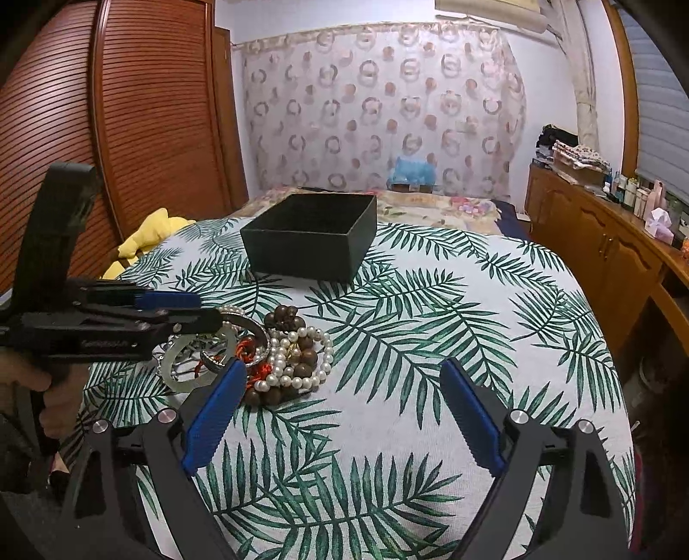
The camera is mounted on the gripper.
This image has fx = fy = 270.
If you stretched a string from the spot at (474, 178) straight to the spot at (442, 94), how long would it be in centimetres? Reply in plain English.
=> It's about 71.4 centimetres.
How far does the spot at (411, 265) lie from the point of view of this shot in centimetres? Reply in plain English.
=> 29.4 centimetres from the camera.
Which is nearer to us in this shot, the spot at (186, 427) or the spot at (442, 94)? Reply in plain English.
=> The spot at (186, 427) is closer.
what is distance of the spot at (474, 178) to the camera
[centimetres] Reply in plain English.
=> It's 176.6 centimetres away.
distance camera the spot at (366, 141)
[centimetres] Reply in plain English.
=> Roughly 186.7 centimetres from the viewpoint.
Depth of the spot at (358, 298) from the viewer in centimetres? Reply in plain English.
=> The spot at (358, 298) sits about 25.6 centimetres away.
